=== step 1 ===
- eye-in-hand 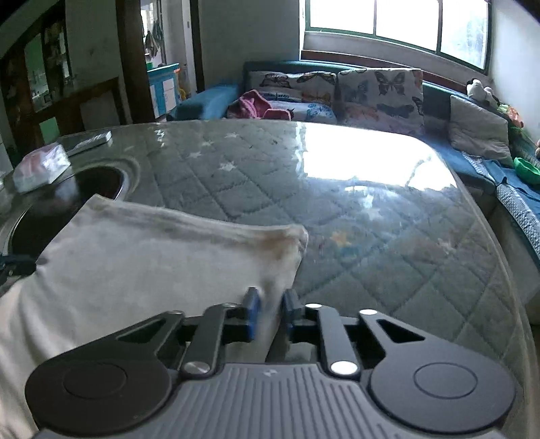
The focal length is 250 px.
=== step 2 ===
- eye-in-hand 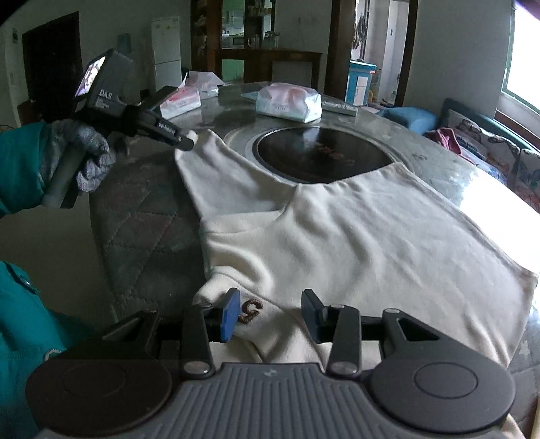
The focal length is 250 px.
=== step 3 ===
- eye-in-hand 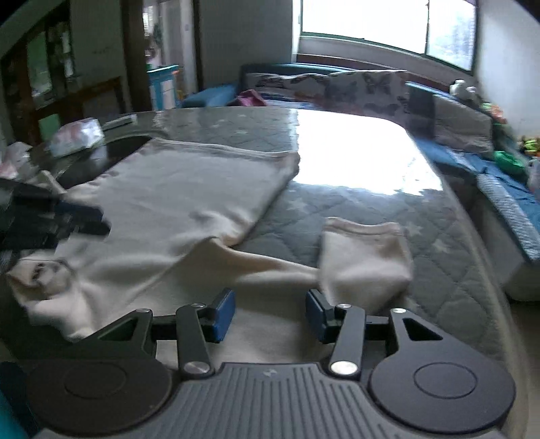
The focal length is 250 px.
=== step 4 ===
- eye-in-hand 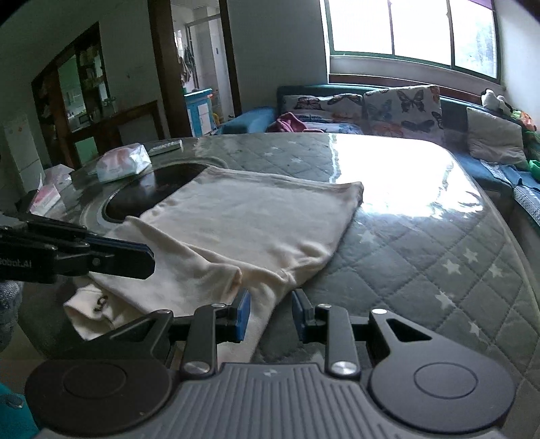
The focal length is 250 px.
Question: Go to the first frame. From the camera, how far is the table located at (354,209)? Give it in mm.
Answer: I'd estimate 259 millimeters.

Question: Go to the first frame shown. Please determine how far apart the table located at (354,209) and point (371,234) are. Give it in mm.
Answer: Best guess: 40 millimeters.

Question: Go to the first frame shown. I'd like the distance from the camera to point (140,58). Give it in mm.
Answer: Looks like 1733 millimeters.

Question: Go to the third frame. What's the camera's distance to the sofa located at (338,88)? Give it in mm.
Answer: It's 1551 millimeters away.

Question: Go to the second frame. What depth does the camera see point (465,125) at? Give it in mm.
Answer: Point (465,125) sits about 1201 millimeters away.

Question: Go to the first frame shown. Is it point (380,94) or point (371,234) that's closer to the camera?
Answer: Point (371,234), I think.

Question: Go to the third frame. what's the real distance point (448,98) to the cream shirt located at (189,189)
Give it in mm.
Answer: I'd say 2173 millimeters.

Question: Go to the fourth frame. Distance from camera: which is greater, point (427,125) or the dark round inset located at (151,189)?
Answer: I'd go with point (427,125).

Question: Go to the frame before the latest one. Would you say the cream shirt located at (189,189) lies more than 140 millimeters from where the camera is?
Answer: Yes

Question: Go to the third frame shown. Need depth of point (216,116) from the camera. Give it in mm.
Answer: 548 millimeters.

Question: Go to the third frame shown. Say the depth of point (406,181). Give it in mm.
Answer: About 323 millimeters.

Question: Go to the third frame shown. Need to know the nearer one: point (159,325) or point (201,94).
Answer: The nearer one is point (159,325).

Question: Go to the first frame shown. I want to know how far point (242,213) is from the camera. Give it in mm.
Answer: 257 millimeters or so.

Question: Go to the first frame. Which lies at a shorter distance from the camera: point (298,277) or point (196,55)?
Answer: Pretty sure it's point (298,277).

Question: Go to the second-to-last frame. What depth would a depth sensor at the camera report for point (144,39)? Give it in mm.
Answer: Somewhere near 1716 millimeters.

